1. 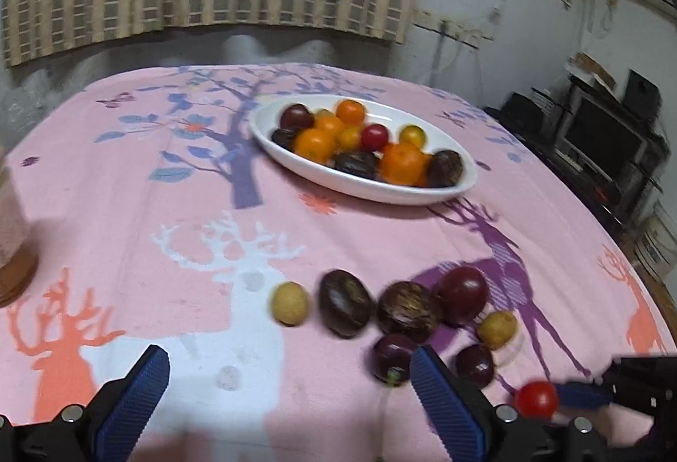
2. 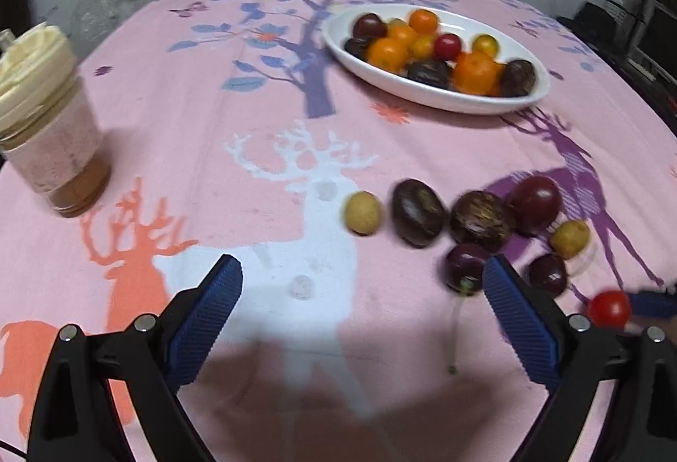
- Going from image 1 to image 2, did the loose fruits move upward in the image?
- yes
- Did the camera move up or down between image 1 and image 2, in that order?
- down
